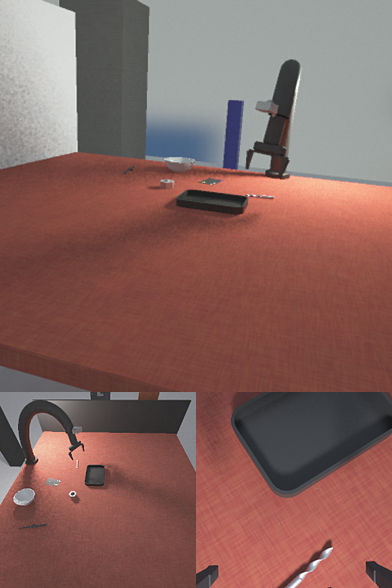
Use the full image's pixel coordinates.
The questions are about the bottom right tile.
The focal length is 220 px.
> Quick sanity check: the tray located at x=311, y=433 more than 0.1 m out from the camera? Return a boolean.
True
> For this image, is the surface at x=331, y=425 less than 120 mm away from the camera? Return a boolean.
False
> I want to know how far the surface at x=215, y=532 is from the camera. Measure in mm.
Roughly 234 mm from the viewpoint.
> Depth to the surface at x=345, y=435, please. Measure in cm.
Somewhere near 26.2 cm.
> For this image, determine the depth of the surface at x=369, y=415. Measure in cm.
Depth: 27.0 cm.
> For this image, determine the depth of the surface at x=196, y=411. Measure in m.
The surface at x=196, y=411 sits about 0.267 m away.
